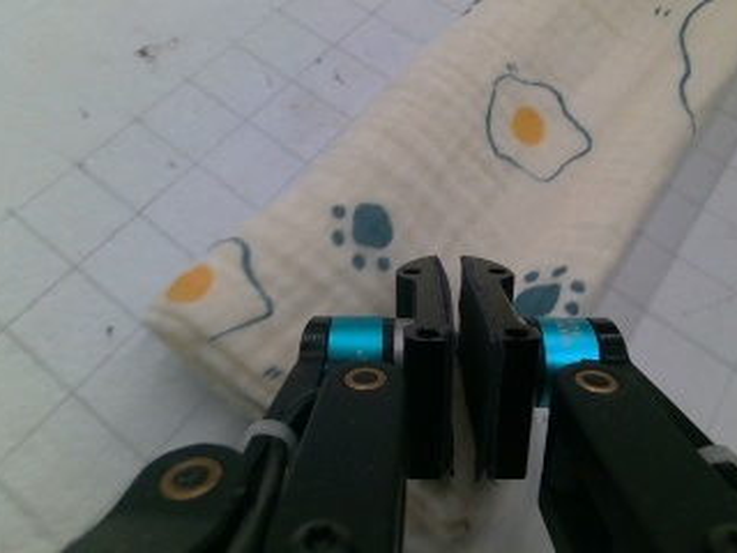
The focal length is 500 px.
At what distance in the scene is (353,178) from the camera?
0.108 meters

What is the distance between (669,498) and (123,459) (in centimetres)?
10.3

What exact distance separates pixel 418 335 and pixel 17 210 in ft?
0.379

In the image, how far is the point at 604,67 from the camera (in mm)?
149

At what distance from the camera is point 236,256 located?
9.9 centimetres

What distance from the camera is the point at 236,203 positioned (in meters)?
0.135

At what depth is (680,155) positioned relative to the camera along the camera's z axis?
0.142 m

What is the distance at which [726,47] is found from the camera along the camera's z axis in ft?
0.508

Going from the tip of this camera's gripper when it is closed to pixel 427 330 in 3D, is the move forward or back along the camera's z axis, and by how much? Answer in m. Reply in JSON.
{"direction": "back", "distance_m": 0.035}

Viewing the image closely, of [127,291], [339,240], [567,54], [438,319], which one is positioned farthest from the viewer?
[567,54]

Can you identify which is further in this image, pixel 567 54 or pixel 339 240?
pixel 567 54

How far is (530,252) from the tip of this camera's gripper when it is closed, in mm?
25

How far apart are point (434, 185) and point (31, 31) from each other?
0.139 m

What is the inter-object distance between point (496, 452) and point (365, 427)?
0.028 metres

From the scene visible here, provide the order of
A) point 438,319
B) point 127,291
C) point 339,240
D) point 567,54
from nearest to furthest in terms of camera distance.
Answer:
point 438,319 < point 339,240 < point 127,291 < point 567,54

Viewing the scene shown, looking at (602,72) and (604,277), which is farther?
(602,72)

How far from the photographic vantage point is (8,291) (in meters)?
0.124

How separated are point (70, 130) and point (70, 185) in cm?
1.9

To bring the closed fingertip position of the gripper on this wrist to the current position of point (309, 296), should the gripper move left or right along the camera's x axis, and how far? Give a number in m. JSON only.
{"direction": "left", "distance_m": 0.028}

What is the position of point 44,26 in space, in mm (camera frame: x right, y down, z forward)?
(-100, -78, 161)

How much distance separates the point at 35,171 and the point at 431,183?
106 millimetres

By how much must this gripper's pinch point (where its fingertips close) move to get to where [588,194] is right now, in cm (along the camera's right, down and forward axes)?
(4.0, -2.9, 1.3)

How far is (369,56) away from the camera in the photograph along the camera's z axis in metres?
0.158

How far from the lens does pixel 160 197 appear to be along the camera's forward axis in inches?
5.34

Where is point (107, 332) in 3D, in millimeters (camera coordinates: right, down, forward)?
(-61, 13, 120)

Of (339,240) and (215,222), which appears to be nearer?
(339,240)

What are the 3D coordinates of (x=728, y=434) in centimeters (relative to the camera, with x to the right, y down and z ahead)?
(8.4, 3.7, 11.0)
